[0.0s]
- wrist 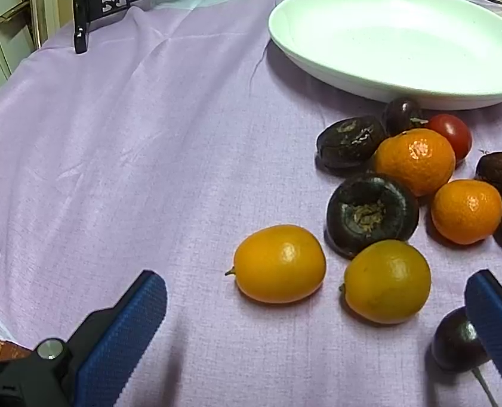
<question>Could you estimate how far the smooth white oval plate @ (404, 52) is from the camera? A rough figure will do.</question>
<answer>30 centimeters</answer>
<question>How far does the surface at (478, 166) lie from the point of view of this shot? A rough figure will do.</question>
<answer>18 centimeters</answer>
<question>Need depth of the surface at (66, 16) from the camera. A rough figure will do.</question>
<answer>113 centimeters</answer>
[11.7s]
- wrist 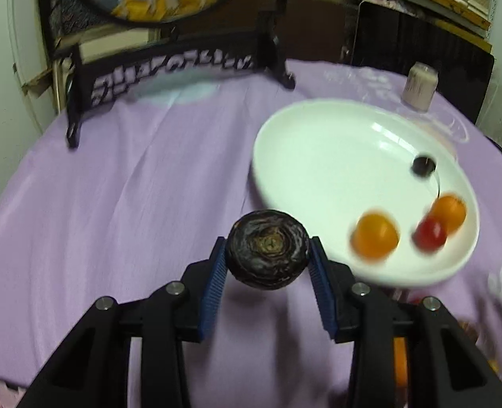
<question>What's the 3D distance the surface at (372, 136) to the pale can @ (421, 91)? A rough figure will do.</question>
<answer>22 centimeters</answer>
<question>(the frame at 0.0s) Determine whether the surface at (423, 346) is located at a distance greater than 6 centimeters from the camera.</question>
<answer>Yes</answer>
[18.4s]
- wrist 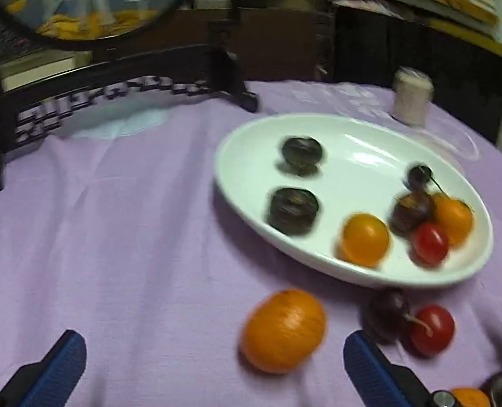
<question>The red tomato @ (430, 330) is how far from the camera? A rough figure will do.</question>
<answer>15 centimeters</answer>
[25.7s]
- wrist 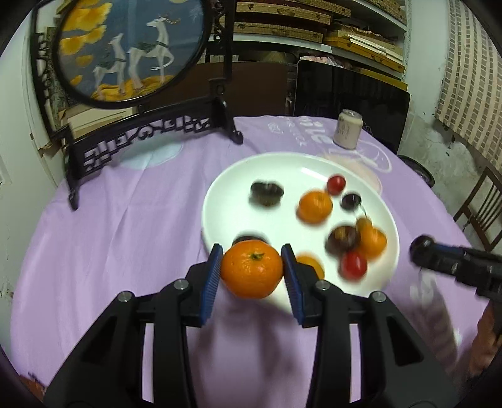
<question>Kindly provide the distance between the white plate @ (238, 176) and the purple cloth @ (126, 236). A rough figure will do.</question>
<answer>18 centimeters</answer>
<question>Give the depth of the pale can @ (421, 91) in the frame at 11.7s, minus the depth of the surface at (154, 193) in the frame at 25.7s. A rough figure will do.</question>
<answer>7 centimeters</answer>
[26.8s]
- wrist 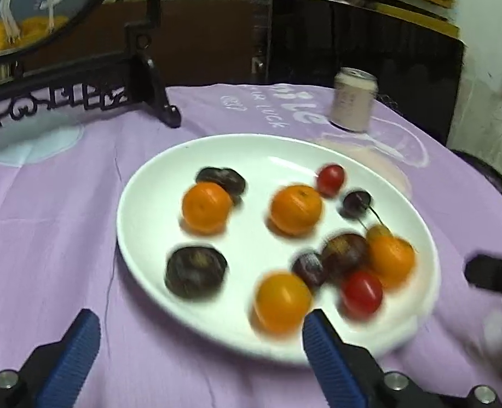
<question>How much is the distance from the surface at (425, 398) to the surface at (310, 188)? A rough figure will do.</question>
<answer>22 centimeters</answer>
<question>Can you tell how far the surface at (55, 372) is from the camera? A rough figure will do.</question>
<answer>7 centimeters</answer>
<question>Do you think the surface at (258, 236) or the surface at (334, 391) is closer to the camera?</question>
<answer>The surface at (334, 391)</answer>
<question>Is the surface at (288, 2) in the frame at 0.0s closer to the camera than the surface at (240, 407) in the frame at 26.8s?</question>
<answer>No</answer>
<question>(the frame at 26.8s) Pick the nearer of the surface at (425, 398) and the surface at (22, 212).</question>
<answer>The surface at (425, 398)</answer>
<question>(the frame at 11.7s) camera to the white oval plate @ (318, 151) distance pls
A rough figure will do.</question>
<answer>27 centimeters</answer>
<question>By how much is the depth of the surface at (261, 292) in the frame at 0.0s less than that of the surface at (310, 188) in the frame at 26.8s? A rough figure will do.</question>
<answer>12 centimeters</answer>
